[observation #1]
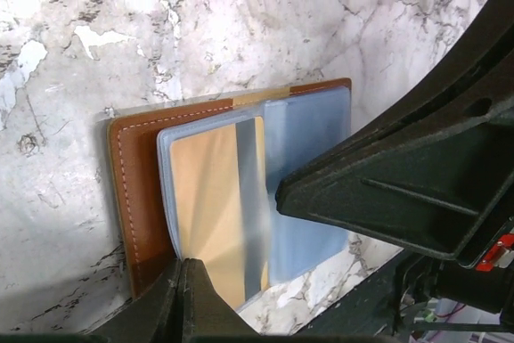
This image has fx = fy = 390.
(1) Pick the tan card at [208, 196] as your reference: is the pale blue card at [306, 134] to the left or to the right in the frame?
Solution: right
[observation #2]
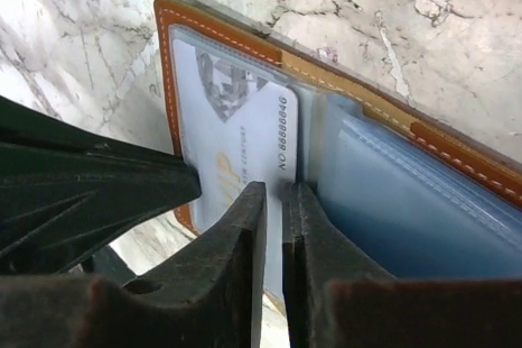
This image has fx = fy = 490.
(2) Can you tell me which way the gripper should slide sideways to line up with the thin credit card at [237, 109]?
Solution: left
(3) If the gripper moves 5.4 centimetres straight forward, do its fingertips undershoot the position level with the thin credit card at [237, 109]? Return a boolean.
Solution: False
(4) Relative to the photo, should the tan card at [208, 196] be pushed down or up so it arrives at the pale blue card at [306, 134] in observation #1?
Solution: up
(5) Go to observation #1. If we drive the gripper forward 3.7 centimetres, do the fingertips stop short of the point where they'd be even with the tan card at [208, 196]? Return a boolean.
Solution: False
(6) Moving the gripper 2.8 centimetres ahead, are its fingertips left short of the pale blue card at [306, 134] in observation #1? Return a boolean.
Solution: True
